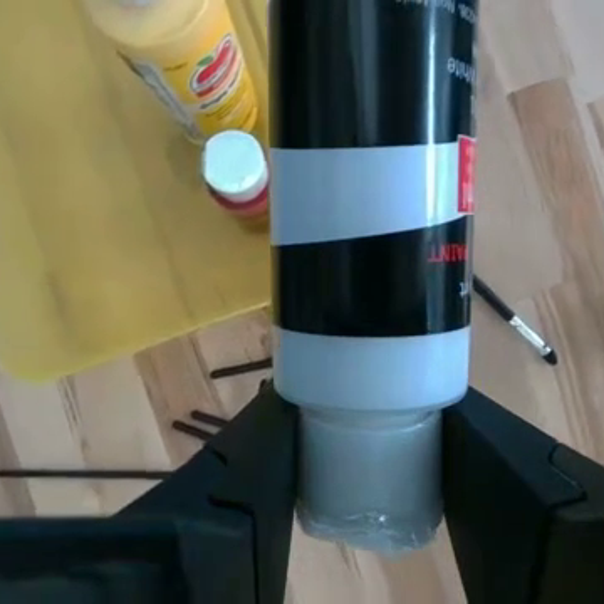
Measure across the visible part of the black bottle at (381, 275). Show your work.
True size: about 3.1 cm
Opposite edges: (274, 275), (470, 275)
Size in the image = 470 - 274 = 196 px
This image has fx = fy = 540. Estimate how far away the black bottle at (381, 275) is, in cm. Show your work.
Distance = focal length * true size / size in the image = 540 * 3.1 / 196 = 8.5 cm
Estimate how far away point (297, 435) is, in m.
0.087
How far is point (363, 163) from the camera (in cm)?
7.7
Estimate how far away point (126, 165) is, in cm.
33.5
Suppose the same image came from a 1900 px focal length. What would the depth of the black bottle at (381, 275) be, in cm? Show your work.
Distance = focal length * true size / size in the image = 1900 * 3.1 / 196 = 30.1 cm
